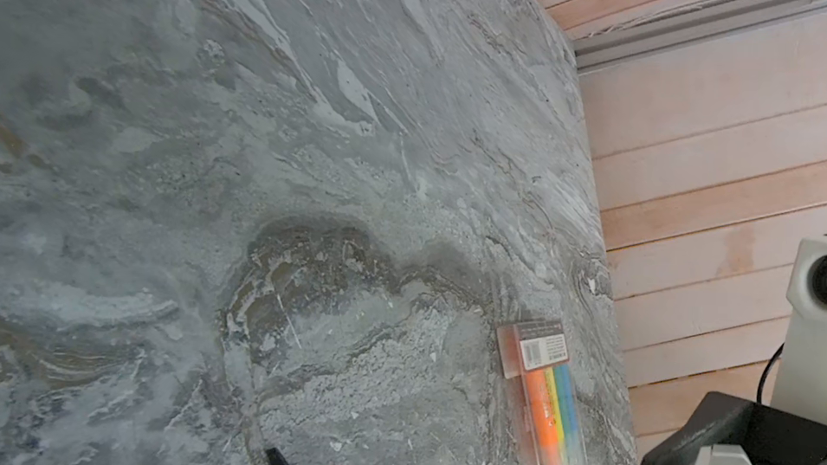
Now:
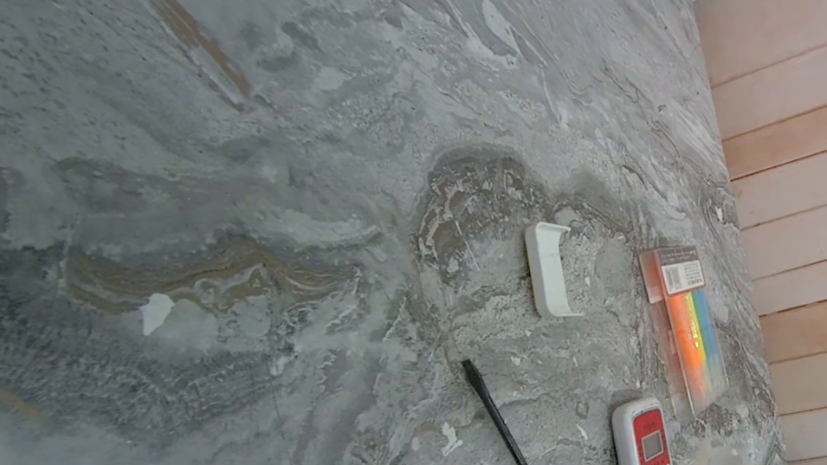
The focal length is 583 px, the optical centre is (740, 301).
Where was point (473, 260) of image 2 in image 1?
[294, 336]
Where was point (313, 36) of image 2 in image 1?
[117, 94]
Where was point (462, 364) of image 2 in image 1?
[266, 453]
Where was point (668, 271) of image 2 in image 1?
[527, 346]
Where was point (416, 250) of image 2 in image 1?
[223, 327]
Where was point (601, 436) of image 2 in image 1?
out of view
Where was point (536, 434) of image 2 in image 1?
out of view
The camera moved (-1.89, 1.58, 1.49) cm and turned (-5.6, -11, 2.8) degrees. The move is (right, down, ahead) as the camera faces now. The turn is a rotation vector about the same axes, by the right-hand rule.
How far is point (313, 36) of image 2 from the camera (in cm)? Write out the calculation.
Same point in image 1: (117, 94)
Lens distortion: small, but non-square pixels can throw off triangulation
Estimated depth ≈ 24.8 cm
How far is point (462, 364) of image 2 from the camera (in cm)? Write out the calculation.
Same point in image 1: (266, 453)
Lens distortion: small, but non-square pixels can throw off triangulation
Estimated depth ≈ 28.8 cm
